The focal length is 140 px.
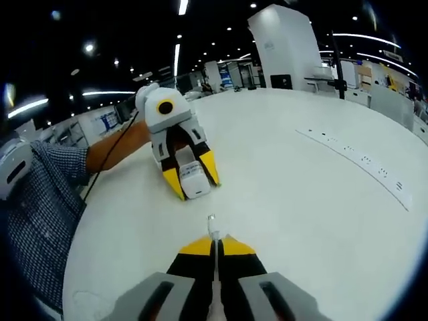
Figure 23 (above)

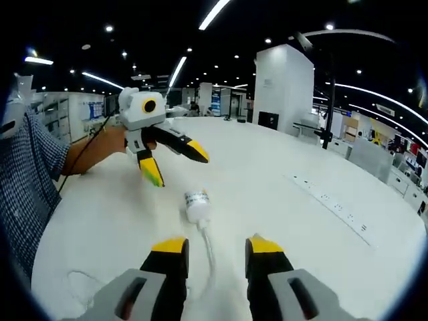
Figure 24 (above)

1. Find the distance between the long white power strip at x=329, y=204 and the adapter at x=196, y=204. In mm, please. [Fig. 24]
284 millimeters
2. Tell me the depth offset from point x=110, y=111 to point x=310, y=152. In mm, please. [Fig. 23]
-4387 millimeters
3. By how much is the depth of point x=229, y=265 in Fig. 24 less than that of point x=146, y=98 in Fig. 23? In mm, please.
57 millimeters
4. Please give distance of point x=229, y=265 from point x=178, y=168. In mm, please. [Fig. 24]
275 millimeters
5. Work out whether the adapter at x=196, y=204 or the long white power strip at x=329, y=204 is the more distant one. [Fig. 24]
the long white power strip
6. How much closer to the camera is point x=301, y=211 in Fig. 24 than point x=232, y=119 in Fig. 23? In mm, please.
239 millimeters
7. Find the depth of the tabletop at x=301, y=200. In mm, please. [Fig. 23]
139 millimeters
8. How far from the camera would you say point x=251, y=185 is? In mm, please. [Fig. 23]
184 millimeters
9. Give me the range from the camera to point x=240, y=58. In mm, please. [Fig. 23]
4801 millimeters
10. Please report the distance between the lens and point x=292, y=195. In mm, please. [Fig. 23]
149 millimeters
